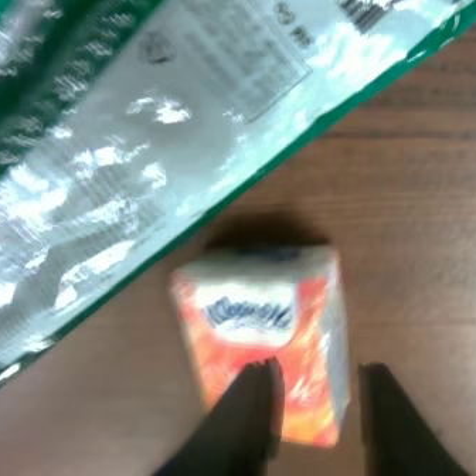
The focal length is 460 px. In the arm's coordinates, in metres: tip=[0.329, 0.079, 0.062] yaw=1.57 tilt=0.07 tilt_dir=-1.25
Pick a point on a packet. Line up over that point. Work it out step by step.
Packet: pixel (258, 299)
Going straight down, the gripper lands at: (323, 226)
Offset right in the image ≈ -0.019 m
Offset up in the image ≈ -0.013 m
Image right, in the arm's axes = (cos(yaw), sin(yaw)) = (cos(1.57), sin(1.57)) = (0.001, 1.000)
Image up, in the arm's axes = (-sin(yaw), cos(yaw)) = (-1.000, 0.001)
Move = offset right × image right + offset up × image up = -0.019 × (0.001, 1.000) + (-0.013) × (-1.000, 0.001) = (0.013, -0.019) m
Target = tip + move = (0.329, 0.079) + (0.013, -0.019) = (0.342, 0.060) m
Distance to move = √(0.013² + (-0.019)²) = 0.023 m
Lined up before the move (within 0.02 m)? 0.023 ≥ 0.02, so no
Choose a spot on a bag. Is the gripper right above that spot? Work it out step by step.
Bag: pixel (182, 70)
Going straight down, the gripper lands at: (323, 226)
Offset right in the image ≈ -0.038 m
Offset up in the image ≈ 0.055 m
Image right, in the arm's axes = (cos(yaw), sin(yaw)) = (cos(1.57), sin(1.57)) = (0.001, 1.000)
Image up, in the arm's axes = (-sin(yaw), cos(yaw)) = (-1.000, 0.001)
Move = offset right × image right + offset up × image up = -0.038 × (0.001, 1.000) + 0.055 × (-1.000, 0.001) = (-0.055, -0.038) m
Target = tip + move = (0.329, 0.079) + (-0.055, -0.038) = (0.274, 0.041) m
Distance to move = √((-0.055)² + (-0.038)²) = 0.067 m
Lined up (within 0.02 m)? 0.067 ≥ 0.02, so no
